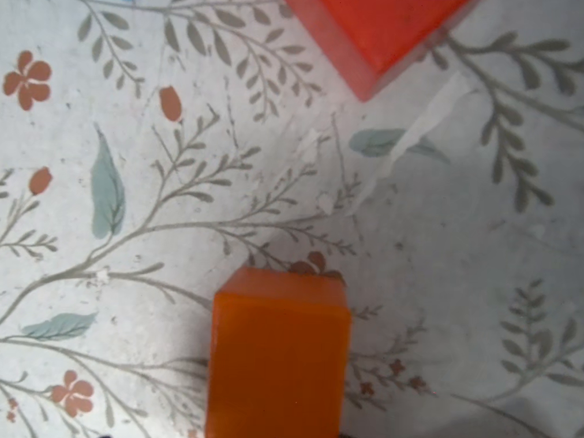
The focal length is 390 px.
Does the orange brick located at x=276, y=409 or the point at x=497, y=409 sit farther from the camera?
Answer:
Looks like the point at x=497, y=409.
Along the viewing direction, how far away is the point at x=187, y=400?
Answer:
I'd say 11.5cm.
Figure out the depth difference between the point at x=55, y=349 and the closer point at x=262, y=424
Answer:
Approximately 3.4cm.
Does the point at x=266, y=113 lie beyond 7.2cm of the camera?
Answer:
Yep.
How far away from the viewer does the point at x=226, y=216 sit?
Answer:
Its depth is about 11.1cm.
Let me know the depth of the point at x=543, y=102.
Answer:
Depth: 10.6cm.
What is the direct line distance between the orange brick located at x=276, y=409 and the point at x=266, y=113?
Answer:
Close to 7.1cm.
